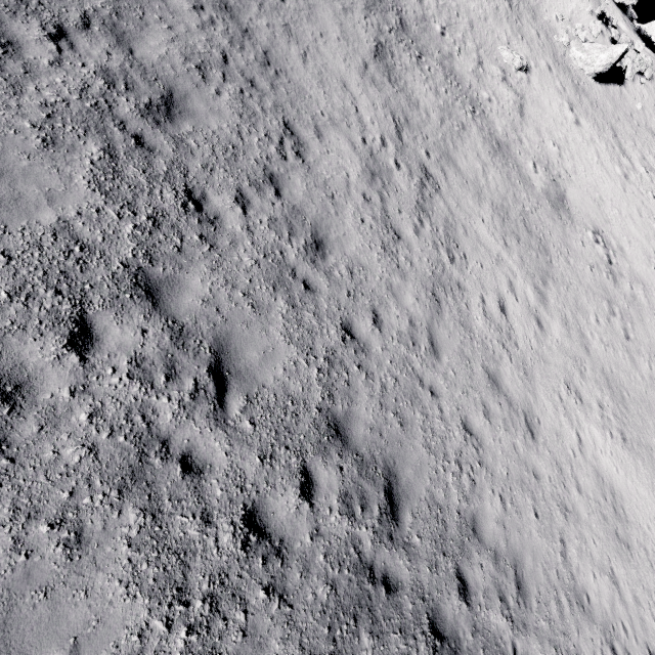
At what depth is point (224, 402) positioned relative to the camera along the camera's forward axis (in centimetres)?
531

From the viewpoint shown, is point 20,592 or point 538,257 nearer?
point 20,592

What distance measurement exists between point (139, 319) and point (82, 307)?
729 mm

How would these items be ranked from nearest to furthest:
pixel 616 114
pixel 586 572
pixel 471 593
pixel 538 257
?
pixel 471 593 → pixel 586 572 → pixel 538 257 → pixel 616 114

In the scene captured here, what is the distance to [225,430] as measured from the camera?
5.16 metres

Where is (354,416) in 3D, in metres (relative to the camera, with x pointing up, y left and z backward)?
(-1.80, -0.55, -6.66)

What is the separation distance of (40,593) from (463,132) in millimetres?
18606

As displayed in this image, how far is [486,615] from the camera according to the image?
6711 mm

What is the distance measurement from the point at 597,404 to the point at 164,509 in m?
14.0

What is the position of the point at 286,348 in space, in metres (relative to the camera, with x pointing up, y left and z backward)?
(-0.40, 0.80, -6.32)

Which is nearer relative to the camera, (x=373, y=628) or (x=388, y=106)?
(x=373, y=628)

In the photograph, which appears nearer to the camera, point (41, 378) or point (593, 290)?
point (41, 378)

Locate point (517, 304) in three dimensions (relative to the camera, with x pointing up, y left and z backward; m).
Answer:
(0.83, -6.87, -11.86)

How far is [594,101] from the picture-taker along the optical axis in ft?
77.4

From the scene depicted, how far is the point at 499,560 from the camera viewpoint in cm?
740

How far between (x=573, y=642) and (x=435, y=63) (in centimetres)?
2149

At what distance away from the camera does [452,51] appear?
55.0 feet

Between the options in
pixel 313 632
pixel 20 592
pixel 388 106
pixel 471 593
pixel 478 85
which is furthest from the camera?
pixel 478 85

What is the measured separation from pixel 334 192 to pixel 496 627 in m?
10.6

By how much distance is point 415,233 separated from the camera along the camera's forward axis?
1037cm

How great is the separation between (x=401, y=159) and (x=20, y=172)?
1048 centimetres

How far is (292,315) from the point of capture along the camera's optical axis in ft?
21.9

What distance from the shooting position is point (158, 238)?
566 centimetres
